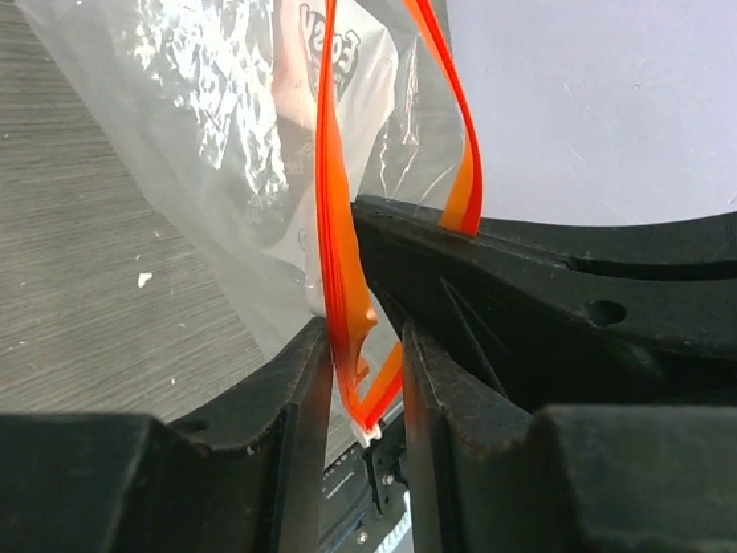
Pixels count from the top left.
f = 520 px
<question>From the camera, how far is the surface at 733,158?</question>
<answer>599 mm</answer>
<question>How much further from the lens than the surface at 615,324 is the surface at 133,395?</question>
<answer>169 mm</answer>
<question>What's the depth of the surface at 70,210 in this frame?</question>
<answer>261 mm</answer>
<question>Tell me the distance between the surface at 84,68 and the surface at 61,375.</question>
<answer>158 mm</answer>
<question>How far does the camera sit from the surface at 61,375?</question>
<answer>256 mm</answer>
